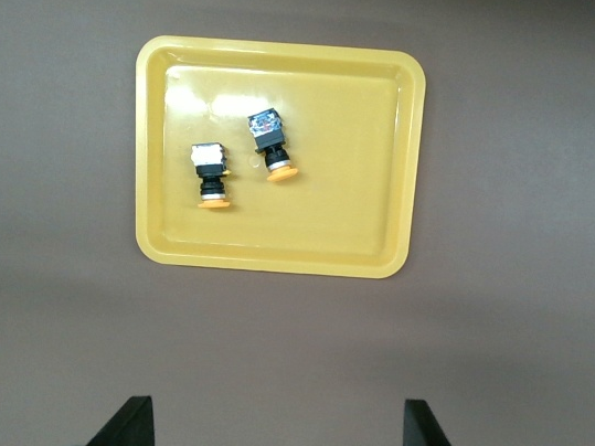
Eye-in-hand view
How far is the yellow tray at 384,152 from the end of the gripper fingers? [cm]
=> Approximately 42.1 centimeters.
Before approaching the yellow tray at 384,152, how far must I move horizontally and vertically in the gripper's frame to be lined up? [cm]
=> 10.6 centimeters right, then 14.1 centimeters up.
